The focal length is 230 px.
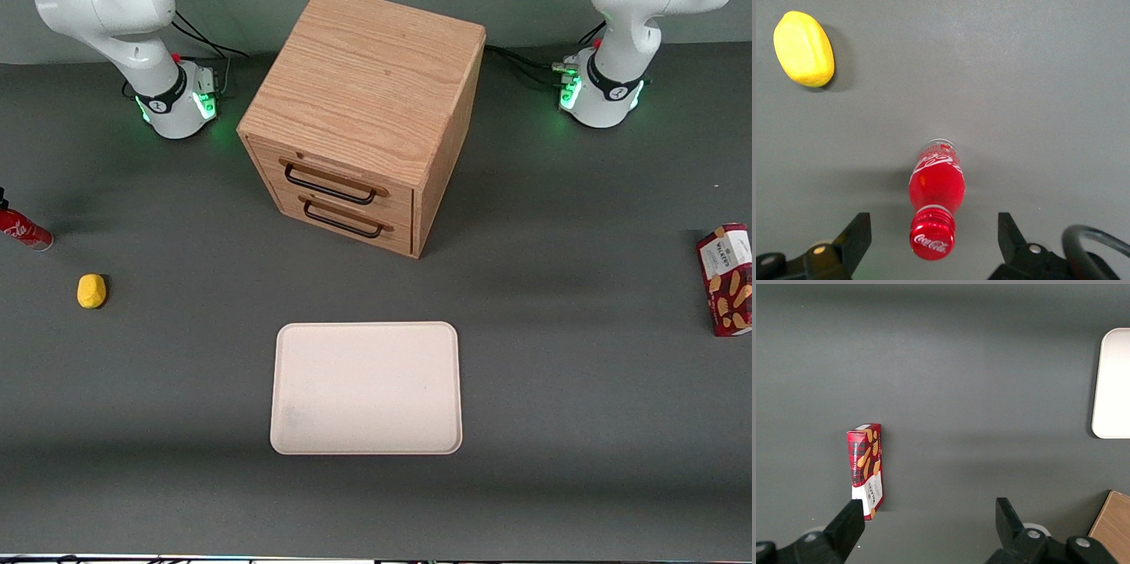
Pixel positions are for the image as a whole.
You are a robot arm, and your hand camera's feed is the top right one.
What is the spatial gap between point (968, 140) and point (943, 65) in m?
0.10

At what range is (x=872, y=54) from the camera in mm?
279

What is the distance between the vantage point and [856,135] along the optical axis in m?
0.30

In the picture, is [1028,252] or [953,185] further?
[953,185]

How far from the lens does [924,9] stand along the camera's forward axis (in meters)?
0.27

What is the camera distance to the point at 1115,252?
1.123 feet

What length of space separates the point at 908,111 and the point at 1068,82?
21.2cm

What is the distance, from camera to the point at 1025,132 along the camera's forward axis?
0.994 feet

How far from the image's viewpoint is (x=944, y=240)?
0.13 meters

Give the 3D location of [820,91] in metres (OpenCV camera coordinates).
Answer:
(-0.161, -0.063, 0.287)

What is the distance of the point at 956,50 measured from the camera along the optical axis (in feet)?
0.92

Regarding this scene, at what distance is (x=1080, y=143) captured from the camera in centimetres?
30.8

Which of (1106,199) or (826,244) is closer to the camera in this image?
(826,244)

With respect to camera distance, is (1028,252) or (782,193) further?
(782,193)

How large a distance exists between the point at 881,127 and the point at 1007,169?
7.12 inches

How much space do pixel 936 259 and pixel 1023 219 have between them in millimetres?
234

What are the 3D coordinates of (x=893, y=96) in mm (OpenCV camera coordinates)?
(-68, -56, 290)
